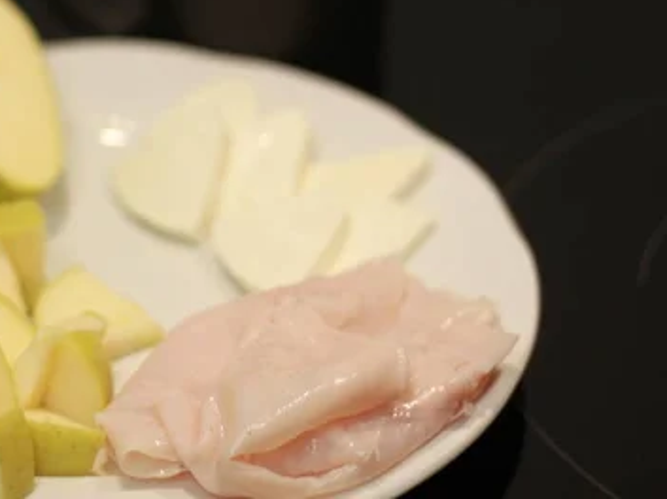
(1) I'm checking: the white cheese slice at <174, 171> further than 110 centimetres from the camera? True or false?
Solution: false
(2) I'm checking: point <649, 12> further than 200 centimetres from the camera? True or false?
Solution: false
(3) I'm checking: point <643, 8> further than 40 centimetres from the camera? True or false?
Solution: true
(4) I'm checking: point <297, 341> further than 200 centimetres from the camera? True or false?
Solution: false
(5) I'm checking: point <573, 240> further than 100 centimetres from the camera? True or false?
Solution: false
